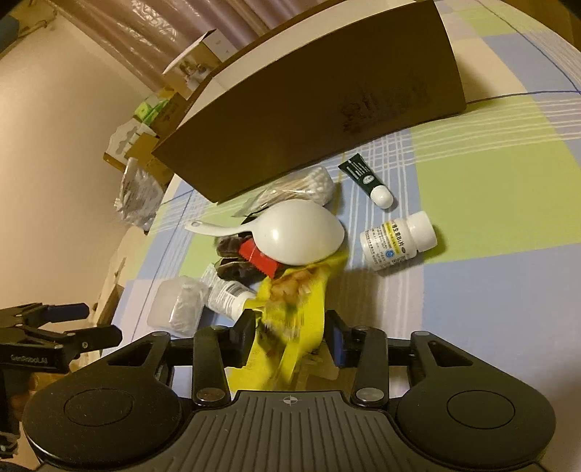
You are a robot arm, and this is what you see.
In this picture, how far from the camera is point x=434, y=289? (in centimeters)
15.2 centimeters

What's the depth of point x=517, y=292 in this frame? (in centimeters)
11.6 centimeters

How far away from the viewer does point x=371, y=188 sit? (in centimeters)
21.0 centimeters

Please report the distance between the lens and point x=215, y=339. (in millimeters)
87 millimeters

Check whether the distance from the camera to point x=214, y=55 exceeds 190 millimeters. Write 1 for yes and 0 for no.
1

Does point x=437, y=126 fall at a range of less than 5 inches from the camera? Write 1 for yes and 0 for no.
0

